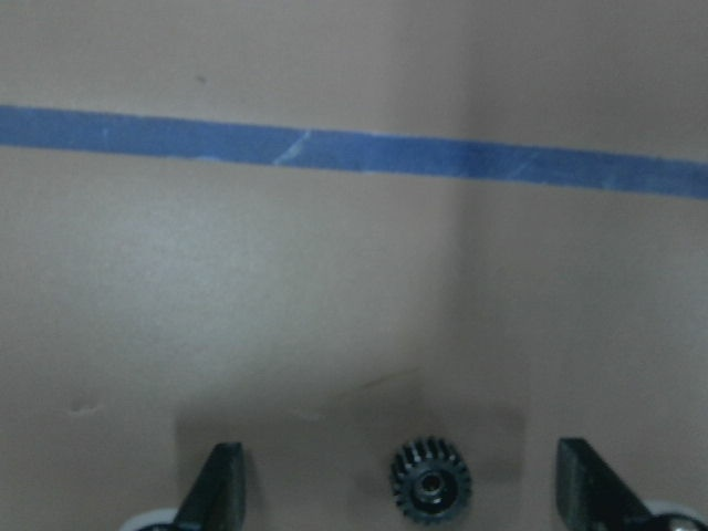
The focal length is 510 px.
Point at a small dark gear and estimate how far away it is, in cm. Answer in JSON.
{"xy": [431, 480], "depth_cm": 14.6}
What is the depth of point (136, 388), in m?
0.142
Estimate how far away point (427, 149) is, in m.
0.139
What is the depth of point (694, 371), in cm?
15.2
